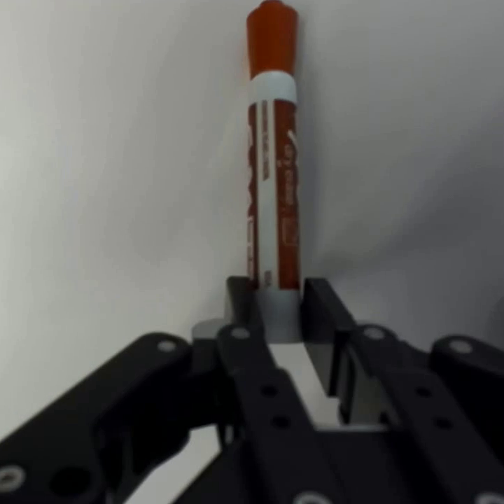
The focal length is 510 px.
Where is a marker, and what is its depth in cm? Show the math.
Location: (273, 221)
Endpoints: (249, 171), (296, 170)
Apparent span = √((296 − 249)² + (171 − 170)²) = 47 px
Actual span ≈ 1.6 cm
Distance from the camera = focal length × actual span ÷ apparent span = 510 × 1.6 ÷ 47 = 17.4 cm
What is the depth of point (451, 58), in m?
0.195
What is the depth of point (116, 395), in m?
0.101
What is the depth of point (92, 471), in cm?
8.5
